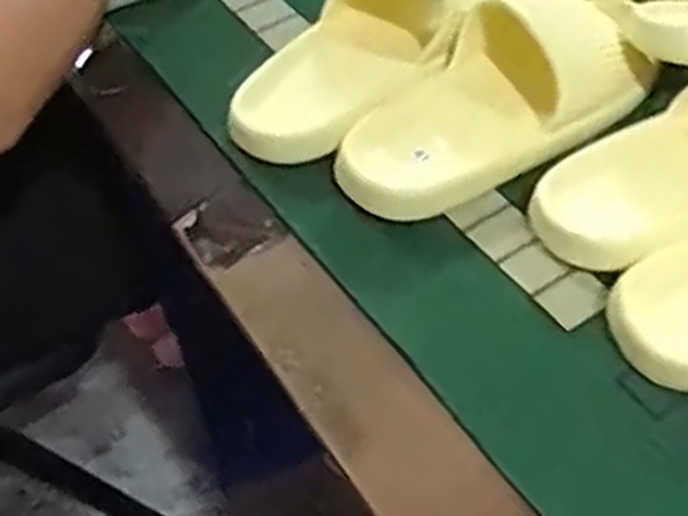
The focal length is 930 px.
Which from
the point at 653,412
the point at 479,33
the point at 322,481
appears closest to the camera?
the point at 653,412

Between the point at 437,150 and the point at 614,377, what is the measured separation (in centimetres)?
17.8

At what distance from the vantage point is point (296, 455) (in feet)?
3.619

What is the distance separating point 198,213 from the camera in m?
0.581

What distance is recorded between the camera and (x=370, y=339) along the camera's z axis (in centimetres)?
53.8

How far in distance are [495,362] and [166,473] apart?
0.714 metres

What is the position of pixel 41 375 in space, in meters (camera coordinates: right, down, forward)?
(-0.270, 0.105, 0.831)

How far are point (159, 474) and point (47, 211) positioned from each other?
0.507 metres

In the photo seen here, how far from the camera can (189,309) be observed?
113.8 centimetres

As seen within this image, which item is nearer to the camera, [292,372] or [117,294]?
[292,372]

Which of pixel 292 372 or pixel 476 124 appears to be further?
pixel 476 124

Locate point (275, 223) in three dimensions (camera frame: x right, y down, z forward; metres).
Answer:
(-0.043, -0.022, 0.578)

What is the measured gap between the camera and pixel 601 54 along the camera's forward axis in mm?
606

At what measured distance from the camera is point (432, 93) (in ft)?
2.007

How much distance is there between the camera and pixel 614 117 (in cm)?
60.1

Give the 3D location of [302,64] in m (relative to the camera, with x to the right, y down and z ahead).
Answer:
(-0.028, -0.133, 0.635)

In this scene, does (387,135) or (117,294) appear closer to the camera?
(387,135)

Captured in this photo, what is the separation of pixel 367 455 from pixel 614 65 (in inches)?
12.01

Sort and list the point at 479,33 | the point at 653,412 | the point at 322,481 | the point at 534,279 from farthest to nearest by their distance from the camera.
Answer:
the point at 322,481, the point at 479,33, the point at 534,279, the point at 653,412

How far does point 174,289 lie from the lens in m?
1.129

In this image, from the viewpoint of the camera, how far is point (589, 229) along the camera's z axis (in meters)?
0.538

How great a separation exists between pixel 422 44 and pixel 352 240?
0.513 feet

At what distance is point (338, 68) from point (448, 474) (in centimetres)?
28.5
